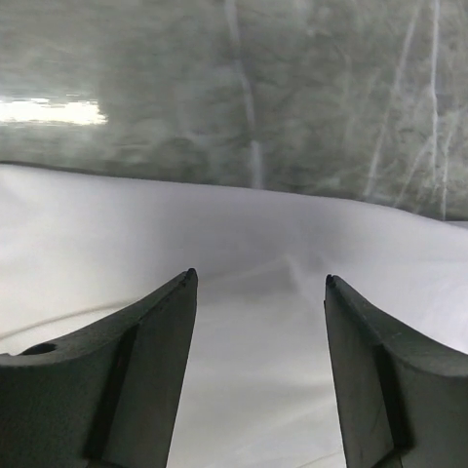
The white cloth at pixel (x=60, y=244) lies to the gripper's left.
